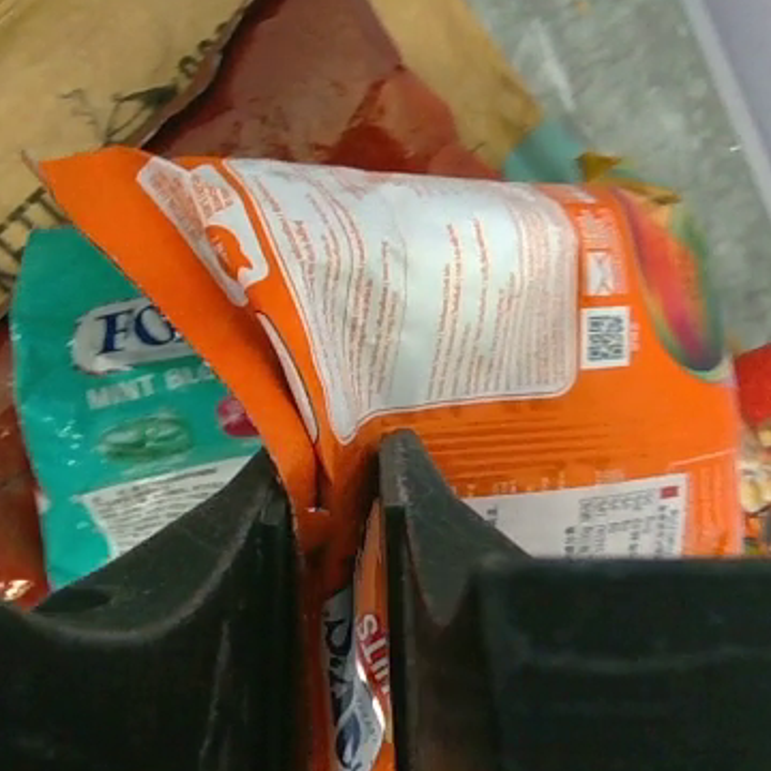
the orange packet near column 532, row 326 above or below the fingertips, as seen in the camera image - above
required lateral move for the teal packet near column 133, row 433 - left
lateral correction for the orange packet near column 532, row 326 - right
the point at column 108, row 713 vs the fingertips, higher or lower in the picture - lower
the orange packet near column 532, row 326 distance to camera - 0.159 m
